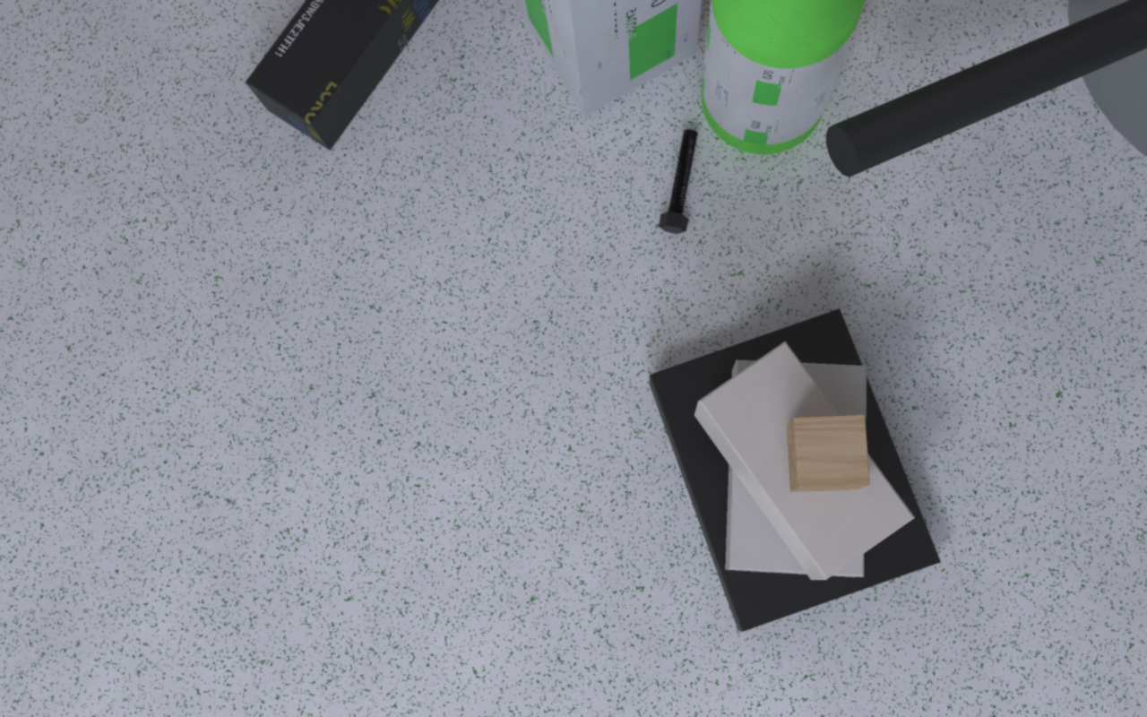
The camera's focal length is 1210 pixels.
Of the surface at 842,399 and the block located at 827,453, the one sitting further away is the surface at 842,399.
The estimated distance from the block located at 827,453 to the bolt located at 680,186 is 19.8 cm.
Relative to the camera, the box located at 763,470 sits at a depth of 48.6 cm.
Weighing the bolt located at 680,186 against the surface at 804,75 for camera distance, the nearer is the surface at 804,75.
distance from the surface at 339,634 to the box located at 763,470 is roughly 23.3 cm
Straight-line distance, the surface at 107,610 to the surface at 149,691: 4.5 cm.
The depth of the surface at 833,30 is 49.4 cm.
The camera is separated from the surface at 149,691 by 58.7 cm.
